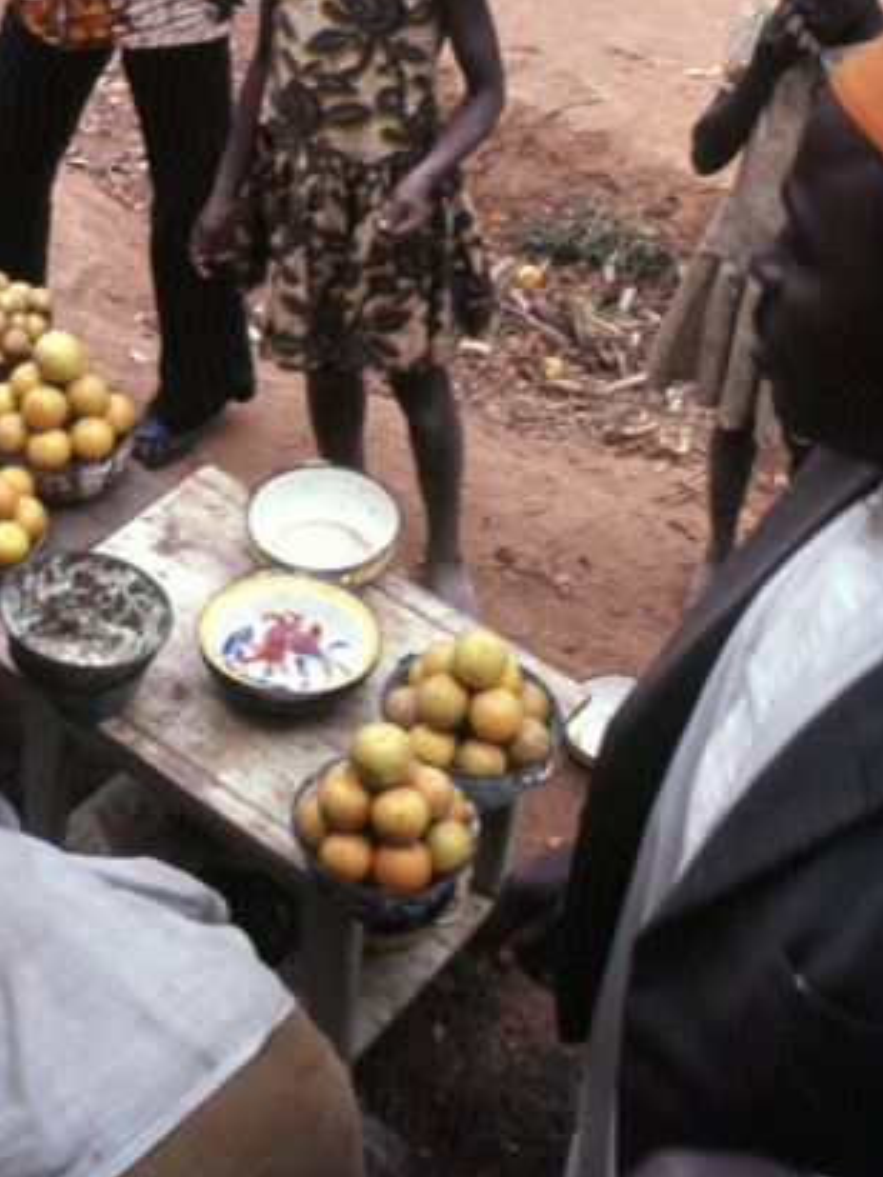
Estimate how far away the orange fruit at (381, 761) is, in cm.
268.8
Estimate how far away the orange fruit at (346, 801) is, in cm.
271.1
